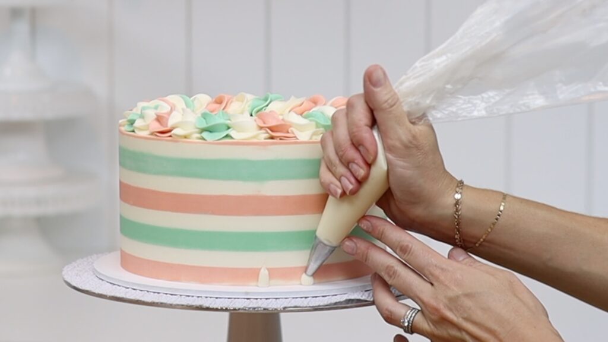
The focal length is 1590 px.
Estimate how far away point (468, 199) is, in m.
1.18
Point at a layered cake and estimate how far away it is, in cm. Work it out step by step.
Position in the image: (225, 190)
Edges: (121, 177), (369, 237)
Apparent size = sqrt((369 - 121)^2 + (237 - 177)^2) = 255 px
True size ≈ 19.0 cm
Distance = focal length * true size / apparent size = 1590 * 19.0 / 255 = 118.5 cm
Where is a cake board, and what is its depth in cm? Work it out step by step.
Position in the image: (243, 310)
Edges: (65, 281), (403, 298)
Apparent size = sqrt((403 - 65)^2 + (298 - 281)^2) = 338 px
True size ≈ 24.6 cm
Distance = focal length * true size / apparent size = 1590 * 24.6 / 338 = 115.7 cm
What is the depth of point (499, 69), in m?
1.15
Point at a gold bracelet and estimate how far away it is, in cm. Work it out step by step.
Position in the image: (458, 214)
Edges: (458, 246), (459, 180)
Apparent size = sqrt((459 - 458)^2 + (246 - 180)^2) = 66 px
True size ≈ 4.9 cm
Distance = focal length * true size / apparent size = 1590 * 4.9 / 66 = 118.0 cm
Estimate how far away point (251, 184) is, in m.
1.17
